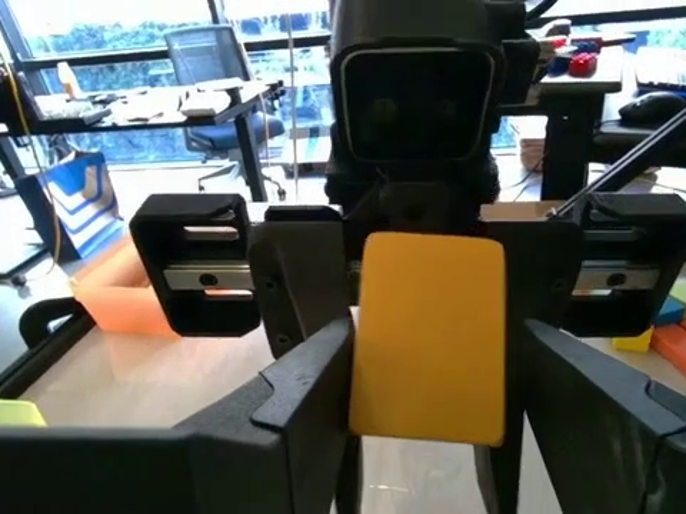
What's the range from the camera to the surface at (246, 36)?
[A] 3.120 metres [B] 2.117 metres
[A]
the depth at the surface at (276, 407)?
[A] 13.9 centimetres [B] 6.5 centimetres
[B]
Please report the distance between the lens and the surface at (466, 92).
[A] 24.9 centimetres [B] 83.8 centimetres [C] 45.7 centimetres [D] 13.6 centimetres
[D]
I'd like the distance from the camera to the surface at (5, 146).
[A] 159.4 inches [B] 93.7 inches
[B]
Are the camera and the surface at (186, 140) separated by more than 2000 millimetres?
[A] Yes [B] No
[A]
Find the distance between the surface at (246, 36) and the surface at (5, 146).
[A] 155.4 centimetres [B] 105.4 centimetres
[A]
